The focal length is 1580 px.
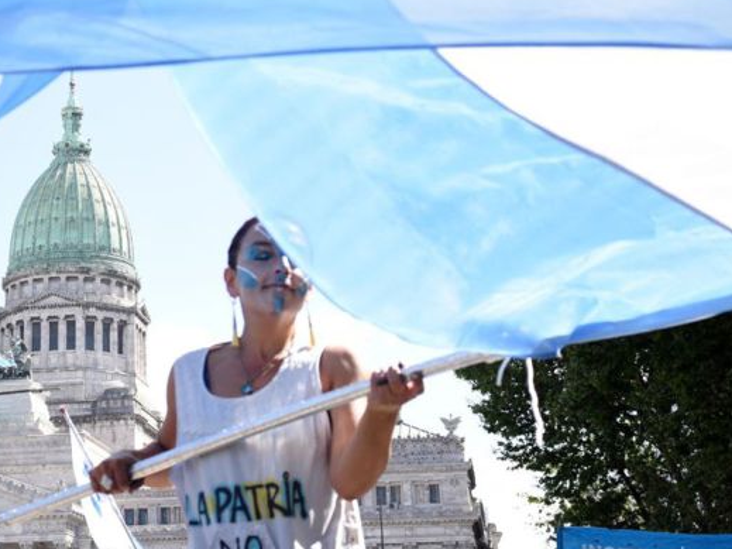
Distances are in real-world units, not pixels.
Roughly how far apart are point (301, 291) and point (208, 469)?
60cm

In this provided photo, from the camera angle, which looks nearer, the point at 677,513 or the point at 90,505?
the point at 90,505

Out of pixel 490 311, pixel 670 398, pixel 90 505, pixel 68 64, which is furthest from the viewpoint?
pixel 670 398

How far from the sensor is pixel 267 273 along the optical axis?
4.77 m

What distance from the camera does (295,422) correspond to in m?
4.57

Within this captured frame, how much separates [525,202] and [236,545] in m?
1.28

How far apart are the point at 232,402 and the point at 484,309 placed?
92 cm

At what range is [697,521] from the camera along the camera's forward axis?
33.1 metres

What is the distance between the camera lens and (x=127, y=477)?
16.2 feet

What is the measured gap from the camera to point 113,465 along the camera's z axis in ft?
16.4

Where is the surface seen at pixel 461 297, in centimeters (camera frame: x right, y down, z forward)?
(26, 6, 425)

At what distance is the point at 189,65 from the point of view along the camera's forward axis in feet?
14.3

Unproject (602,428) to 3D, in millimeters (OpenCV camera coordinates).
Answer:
(5330, 3459, 35547)

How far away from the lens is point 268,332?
480 cm

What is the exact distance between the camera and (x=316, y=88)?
4340mm

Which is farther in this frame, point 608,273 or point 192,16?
point 608,273

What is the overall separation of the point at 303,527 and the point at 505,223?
40.7 inches

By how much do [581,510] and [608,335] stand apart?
118 ft

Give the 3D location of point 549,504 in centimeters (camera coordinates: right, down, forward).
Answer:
(511, 641, 4409)

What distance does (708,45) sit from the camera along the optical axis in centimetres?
358

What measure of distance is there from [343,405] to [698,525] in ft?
99.4

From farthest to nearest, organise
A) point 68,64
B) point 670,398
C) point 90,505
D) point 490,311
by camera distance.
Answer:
1. point 670,398
2. point 90,505
3. point 490,311
4. point 68,64

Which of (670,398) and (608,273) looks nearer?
(608,273)
